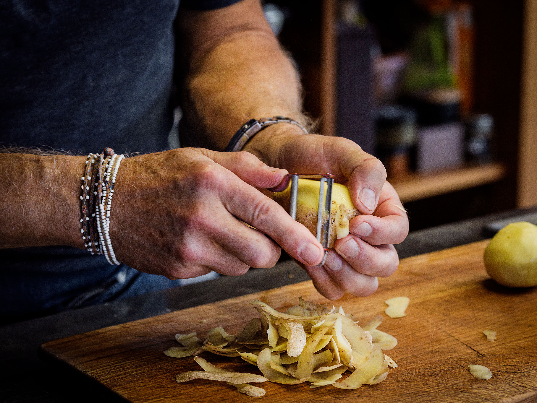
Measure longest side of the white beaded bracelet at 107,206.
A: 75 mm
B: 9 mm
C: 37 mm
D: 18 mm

A: 75 mm

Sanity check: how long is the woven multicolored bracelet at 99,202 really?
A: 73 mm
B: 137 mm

A: 73 mm

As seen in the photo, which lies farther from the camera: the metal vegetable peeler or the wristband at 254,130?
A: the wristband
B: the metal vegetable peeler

A: the wristband

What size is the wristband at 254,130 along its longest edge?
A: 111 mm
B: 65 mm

B: 65 mm

